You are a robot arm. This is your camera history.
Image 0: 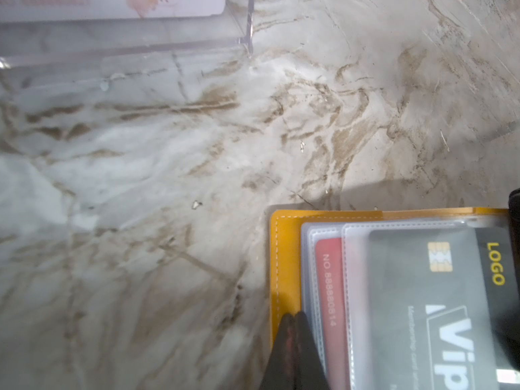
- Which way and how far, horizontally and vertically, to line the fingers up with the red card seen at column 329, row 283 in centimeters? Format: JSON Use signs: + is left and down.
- {"left_cm": -1.6, "down_cm": -1.5}
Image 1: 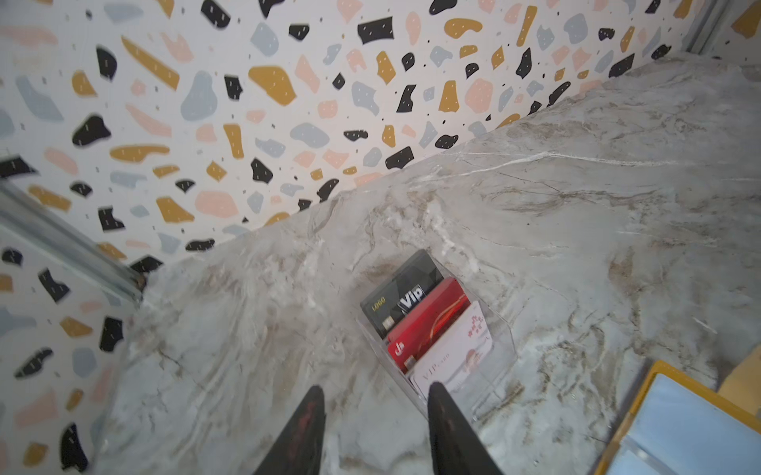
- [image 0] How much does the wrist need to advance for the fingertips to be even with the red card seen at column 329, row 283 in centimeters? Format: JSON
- {"result_cm": 0.9}
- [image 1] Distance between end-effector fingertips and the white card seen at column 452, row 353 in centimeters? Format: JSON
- {"result_cm": 16.6}
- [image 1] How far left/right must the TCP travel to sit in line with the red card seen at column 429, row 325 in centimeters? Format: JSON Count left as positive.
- {"left_cm": -5.3}
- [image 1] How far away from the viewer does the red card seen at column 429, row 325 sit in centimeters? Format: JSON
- {"result_cm": 25.1}
